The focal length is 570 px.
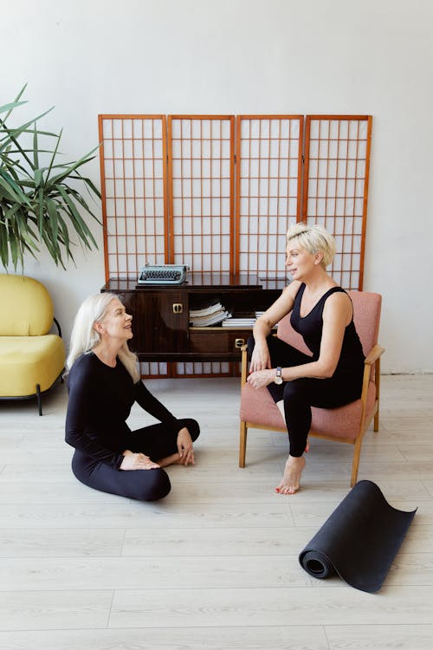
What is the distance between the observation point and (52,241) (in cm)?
342

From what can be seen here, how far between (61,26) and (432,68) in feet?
7.94

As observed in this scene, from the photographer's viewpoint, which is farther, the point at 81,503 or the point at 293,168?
the point at 293,168

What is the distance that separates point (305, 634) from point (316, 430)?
96 centimetres

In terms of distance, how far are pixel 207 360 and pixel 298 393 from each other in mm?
1273

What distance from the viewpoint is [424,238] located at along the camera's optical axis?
3.99 metres

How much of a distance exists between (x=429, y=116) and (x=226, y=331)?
1.99 m

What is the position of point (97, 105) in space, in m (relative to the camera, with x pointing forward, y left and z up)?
(3.71, 0.78, 1.44)

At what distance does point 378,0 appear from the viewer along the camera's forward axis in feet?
11.8

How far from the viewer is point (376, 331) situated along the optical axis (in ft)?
9.77

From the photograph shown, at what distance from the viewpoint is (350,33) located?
3.65 meters

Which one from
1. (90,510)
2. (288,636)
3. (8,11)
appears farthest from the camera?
(8,11)

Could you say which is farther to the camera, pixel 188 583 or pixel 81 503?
pixel 81 503

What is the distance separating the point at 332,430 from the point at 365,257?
1.80 meters

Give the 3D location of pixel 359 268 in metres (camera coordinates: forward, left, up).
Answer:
(3.99, -1.01, 0.40)

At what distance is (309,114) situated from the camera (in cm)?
375

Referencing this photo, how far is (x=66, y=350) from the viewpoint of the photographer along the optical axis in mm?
4113

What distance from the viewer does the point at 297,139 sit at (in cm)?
377

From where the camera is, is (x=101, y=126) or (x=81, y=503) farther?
(x=101, y=126)

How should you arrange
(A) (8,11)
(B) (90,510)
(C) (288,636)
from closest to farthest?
(C) (288,636)
(B) (90,510)
(A) (8,11)

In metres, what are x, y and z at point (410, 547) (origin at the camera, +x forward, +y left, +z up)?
(2.20, -0.76, -0.86)

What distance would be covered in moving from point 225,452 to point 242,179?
1876 millimetres

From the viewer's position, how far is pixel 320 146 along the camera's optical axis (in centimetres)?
379
